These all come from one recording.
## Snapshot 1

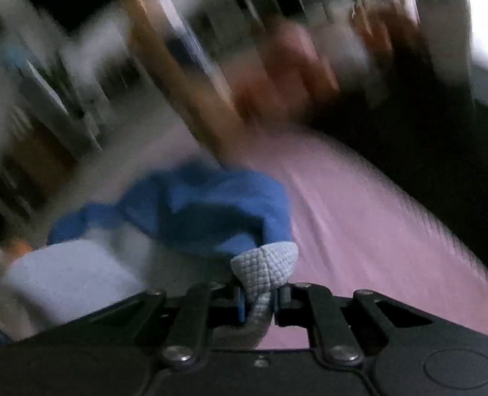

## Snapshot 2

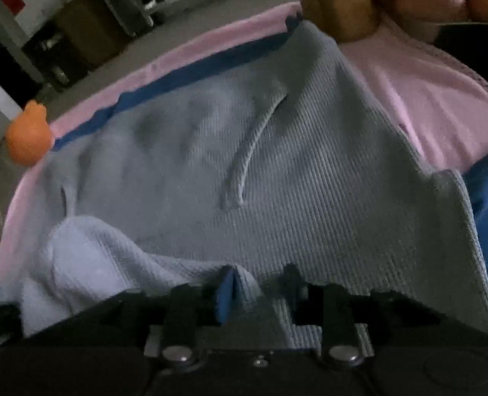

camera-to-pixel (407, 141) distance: 15.8 cm
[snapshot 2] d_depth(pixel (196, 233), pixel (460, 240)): 8.6 cm
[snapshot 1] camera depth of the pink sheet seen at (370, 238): 30.9 cm
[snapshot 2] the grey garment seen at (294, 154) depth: 19.7 cm
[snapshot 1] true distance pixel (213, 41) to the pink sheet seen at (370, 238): 216.5 cm
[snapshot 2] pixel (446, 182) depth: 12.3 cm
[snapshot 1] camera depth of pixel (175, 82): 38.2 cm
